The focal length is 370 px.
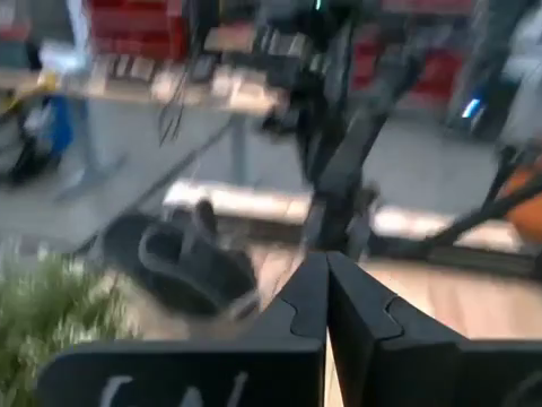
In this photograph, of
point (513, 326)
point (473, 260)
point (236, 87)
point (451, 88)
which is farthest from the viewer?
point (451, 88)

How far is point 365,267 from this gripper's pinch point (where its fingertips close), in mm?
565

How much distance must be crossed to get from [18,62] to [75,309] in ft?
8.617

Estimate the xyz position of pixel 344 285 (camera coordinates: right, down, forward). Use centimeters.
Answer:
(1.7, 1.8, 8.1)

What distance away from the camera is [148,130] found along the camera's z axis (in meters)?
3.977

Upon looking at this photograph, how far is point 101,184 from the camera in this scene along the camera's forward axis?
2901mm

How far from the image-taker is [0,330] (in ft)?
0.905

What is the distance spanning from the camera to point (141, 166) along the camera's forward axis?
3214 millimetres

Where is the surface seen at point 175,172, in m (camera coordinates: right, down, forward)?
(-0.800, -0.262, 3.142)

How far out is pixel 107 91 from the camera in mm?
2131

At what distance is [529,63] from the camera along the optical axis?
10.339 ft

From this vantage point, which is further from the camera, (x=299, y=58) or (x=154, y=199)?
(x=154, y=199)

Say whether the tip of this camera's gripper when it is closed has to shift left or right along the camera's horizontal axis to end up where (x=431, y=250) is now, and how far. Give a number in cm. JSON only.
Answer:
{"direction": "right", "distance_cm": 27.5}

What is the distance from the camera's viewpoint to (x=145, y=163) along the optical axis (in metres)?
3.285

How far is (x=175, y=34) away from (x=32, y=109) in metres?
2.457

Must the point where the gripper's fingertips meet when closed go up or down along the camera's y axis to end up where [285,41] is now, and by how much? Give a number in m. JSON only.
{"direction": "up", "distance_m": 0.200}

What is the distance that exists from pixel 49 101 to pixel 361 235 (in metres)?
3.228

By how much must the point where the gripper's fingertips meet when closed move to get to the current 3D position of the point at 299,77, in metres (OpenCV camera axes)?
(0.016, -0.161, 0.299)

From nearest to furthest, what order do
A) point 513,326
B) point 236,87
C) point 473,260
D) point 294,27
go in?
1. point 294,27
2. point 513,326
3. point 473,260
4. point 236,87

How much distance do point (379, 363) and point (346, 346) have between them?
22mm

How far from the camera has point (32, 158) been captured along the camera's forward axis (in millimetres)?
2948

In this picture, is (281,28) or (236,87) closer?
(281,28)

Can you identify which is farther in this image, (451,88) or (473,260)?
(451,88)

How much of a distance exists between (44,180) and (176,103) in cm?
164.3

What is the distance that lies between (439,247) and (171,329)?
0.461 m

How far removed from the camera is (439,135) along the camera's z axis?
3.983m

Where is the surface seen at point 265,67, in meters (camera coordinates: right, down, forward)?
(-0.005, -0.154, 0.416)
